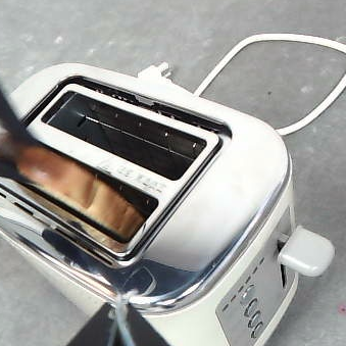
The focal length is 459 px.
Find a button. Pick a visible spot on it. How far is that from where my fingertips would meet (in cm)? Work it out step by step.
Where the fingertips would meet: pixel (125, 310), depth ≈ 13.4 cm
Button: pixel (307, 253), depth ≈ 28.6 cm
Forward = object depth - fingertip depth = 28.6 - 13.4 = 15.2 cm
Right of the fingertips ≈ 11.3 cm
Down from the fingertips ≈ -0.6 cm
Straight-line distance = √(forward² + right² + down²) = √(15.2² + 11.3² + (-0.6)²) = 18.9 cm
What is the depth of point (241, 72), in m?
0.586
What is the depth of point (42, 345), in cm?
47.0
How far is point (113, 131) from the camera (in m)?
0.380
